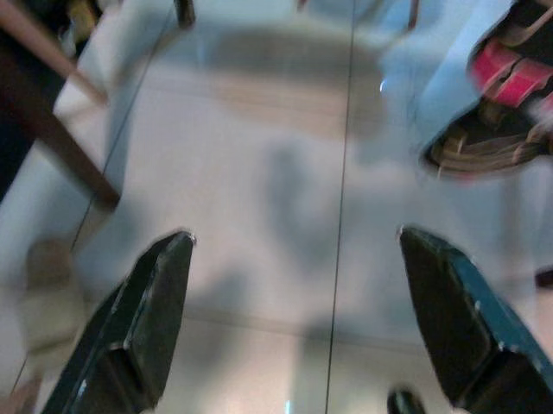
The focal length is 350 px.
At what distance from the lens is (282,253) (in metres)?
0.766

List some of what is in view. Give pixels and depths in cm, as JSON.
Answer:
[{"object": "tiled floor", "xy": [260, 155], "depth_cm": 84.2}]

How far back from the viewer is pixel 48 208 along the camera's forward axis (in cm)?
79.1

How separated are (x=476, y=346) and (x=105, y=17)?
1163 millimetres

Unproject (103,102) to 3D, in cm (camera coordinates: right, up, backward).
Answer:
(-44.3, 25.9, -86.7)

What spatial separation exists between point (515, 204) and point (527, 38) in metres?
0.726

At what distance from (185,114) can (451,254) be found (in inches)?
34.12

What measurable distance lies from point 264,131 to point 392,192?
340 millimetres

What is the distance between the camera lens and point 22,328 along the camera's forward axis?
670 millimetres

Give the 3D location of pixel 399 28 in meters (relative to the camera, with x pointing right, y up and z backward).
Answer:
(0.340, 0.515, -1.015)

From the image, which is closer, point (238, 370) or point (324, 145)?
point (238, 370)

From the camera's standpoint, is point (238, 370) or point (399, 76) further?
point (399, 76)

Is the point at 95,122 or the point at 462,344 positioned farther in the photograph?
the point at 95,122

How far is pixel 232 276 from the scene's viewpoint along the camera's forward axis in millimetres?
742

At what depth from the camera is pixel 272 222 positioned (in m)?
0.790

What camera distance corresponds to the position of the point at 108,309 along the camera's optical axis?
0.073 m

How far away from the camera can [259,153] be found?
2.768 feet

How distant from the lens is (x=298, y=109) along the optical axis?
896mm
